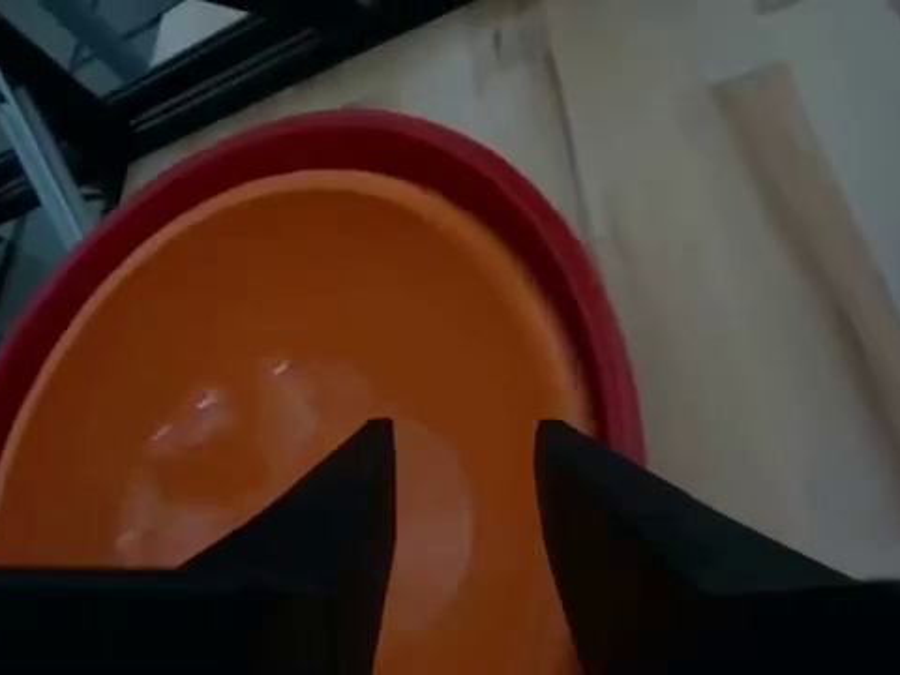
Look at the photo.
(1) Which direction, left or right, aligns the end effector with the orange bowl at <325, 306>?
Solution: Pretty sure it's left.
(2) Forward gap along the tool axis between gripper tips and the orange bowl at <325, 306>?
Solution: Still 12.4 centimeters.
